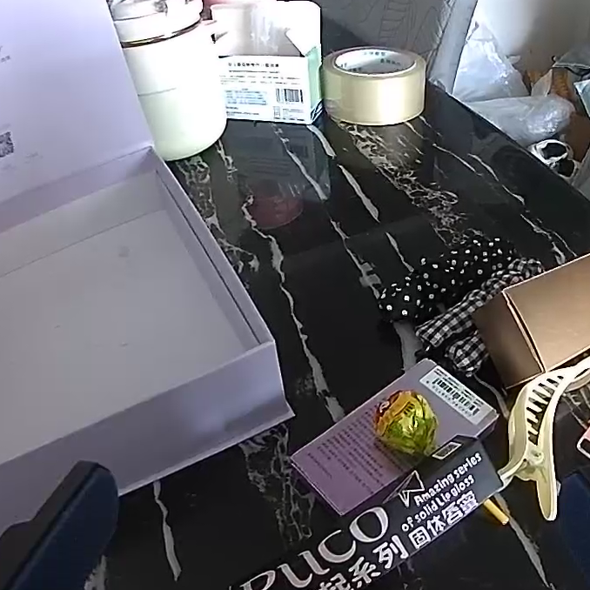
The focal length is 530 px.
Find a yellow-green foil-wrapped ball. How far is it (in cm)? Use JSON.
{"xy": [407, 422], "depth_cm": 21.9}
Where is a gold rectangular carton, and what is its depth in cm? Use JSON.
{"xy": [571, 316], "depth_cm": 24.8}
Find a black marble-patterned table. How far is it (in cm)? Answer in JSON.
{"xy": [423, 211], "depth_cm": 38.8}
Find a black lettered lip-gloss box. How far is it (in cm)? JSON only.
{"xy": [362, 559], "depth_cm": 19.0}
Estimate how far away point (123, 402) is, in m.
0.276
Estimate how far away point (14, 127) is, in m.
0.329
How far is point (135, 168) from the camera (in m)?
0.366
